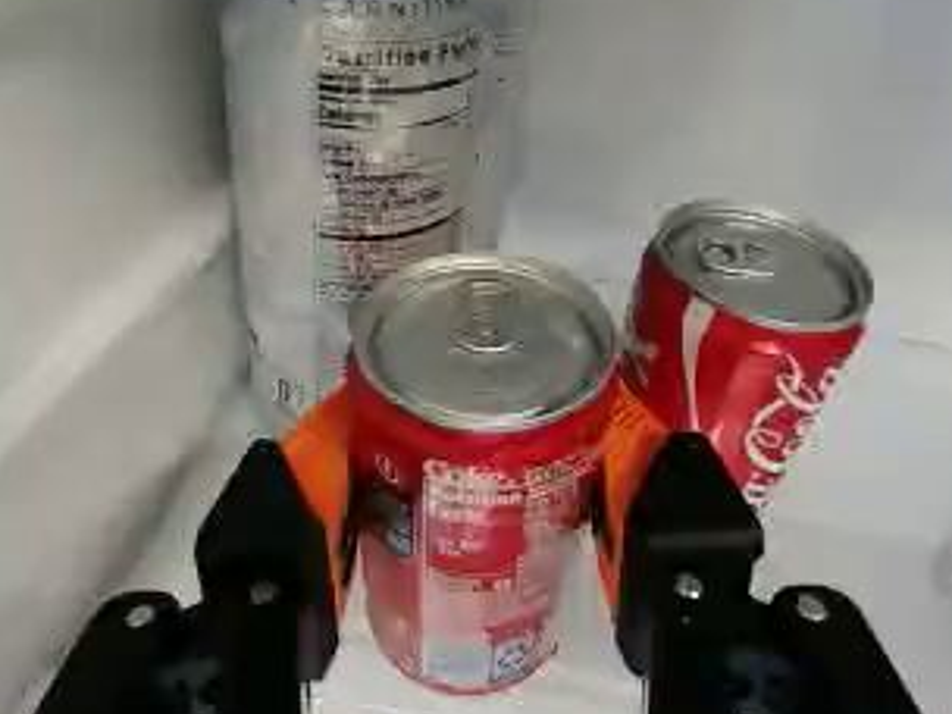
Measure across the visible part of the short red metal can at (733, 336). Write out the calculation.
Physical size ≈ 5.4 cm
Endpoints: (637, 281), (832, 393)
Size in the image = √((832 - 637)² + (393 - 281)²) = 225 px
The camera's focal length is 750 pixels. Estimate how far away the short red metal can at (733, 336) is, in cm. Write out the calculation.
Distance = focal length · physical size / size in the image = 750 · 5.4 / 225 = 18.0 cm
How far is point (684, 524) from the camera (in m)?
0.128
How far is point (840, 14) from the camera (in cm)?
29.0
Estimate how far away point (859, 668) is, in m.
0.112
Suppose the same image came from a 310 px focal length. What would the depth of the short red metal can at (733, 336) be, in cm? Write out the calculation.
Distance = focal length · physical size / size in the image = 310 · 5.4 / 225 = 7.4 cm
